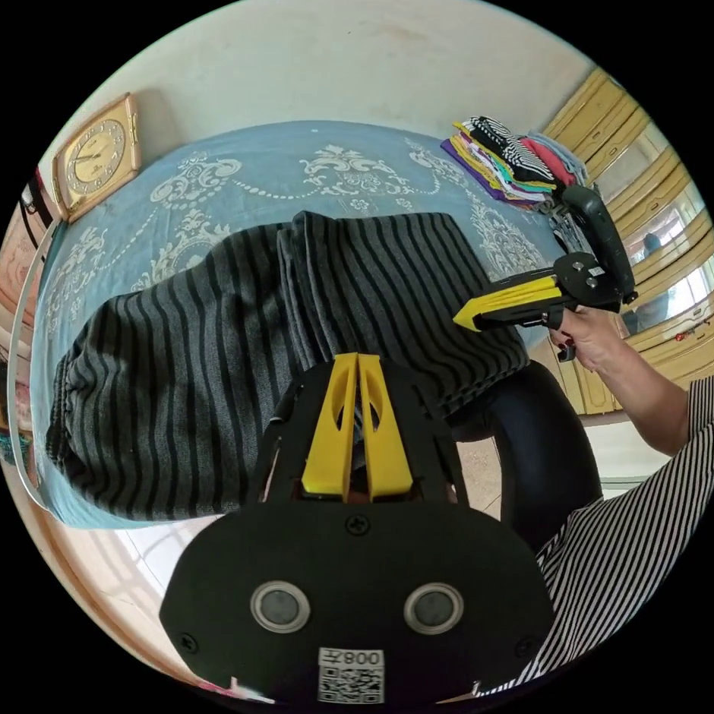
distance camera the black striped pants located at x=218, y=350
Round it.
I'd estimate 25 cm.
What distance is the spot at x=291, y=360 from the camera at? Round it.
I'd say 28 cm.
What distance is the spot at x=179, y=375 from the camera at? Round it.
Roughly 24 cm from the viewpoint.
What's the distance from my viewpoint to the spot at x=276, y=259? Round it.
30 cm, roughly.
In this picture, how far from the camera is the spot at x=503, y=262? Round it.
It's about 51 cm away.
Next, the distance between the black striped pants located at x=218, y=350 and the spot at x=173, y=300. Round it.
The distance is about 11 cm.
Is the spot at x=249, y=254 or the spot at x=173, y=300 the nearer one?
the spot at x=173, y=300
